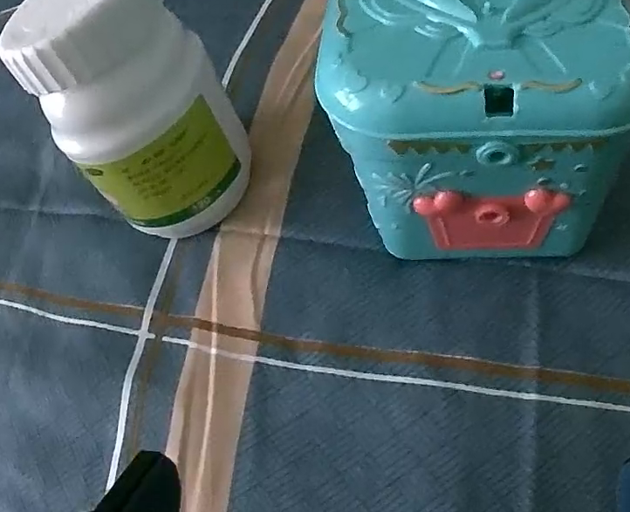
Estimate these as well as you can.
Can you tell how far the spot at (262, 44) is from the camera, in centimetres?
About 24.5 centimetres.
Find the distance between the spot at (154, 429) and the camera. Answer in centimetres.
About 17.0 centimetres.
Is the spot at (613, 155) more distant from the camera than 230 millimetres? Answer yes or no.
No.
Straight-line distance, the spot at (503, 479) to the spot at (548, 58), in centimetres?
About 11.5 centimetres.
